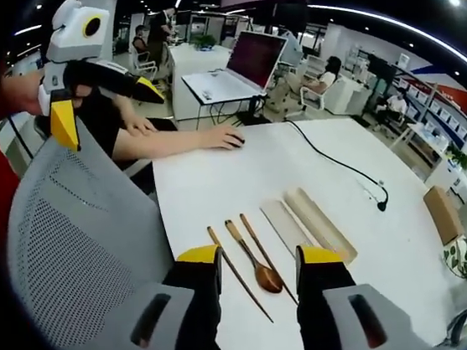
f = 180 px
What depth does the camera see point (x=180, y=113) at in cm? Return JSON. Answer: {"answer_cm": 211.8}
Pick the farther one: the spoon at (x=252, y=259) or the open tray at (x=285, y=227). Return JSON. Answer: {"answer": "open tray"}
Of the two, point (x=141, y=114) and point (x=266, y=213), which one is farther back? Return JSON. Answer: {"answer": "point (x=141, y=114)"}
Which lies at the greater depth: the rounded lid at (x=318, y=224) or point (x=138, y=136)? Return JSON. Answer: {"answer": "point (x=138, y=136)"}
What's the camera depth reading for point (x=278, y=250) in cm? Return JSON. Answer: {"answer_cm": 33.9}
